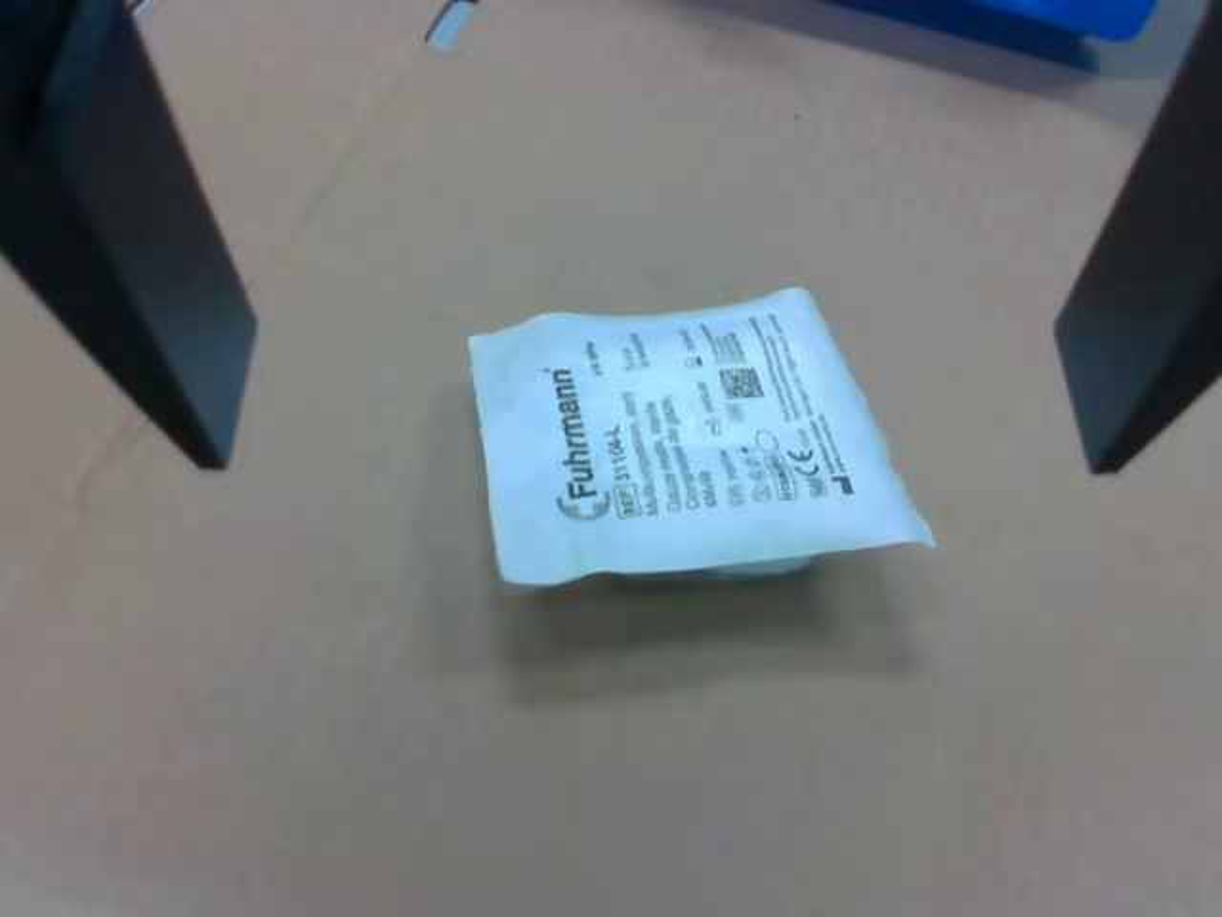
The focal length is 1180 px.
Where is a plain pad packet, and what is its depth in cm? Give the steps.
Position in the image: (707, 440)
Opposite edges: (485, 461), (873, 421)
Apparent size = √((873 − 485)² + (461 − 421)²) = 390 px
Actual size ≈ 8.1 cm
Distance = focal length × actual size / apparent size = 1180 × 8.1 / 390 = 24.5 cm
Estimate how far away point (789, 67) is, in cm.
35.8
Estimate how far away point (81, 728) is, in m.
0.219
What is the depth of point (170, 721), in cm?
22.1
